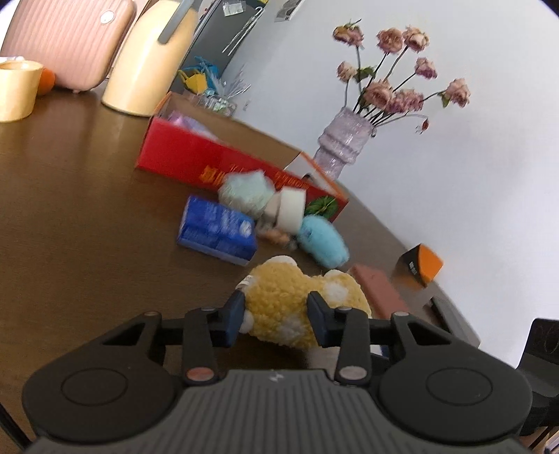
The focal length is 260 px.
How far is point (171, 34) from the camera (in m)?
0.342
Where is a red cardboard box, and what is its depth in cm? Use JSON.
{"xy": [173, 152], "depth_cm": 29.3}
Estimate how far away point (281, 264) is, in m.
0.154
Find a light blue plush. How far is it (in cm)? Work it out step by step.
Position in the image: (319, 237)
Endpoints: (302, 222), (345, 262)
Size in the image = √((345 - 302)² + (262 - 222)²) = 59 px
Physical size ≈ 8.1 cm
Distance = focal length · physical size / size in the image = 260 · 8.1 / 59 = 35.7 cm
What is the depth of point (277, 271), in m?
0.149
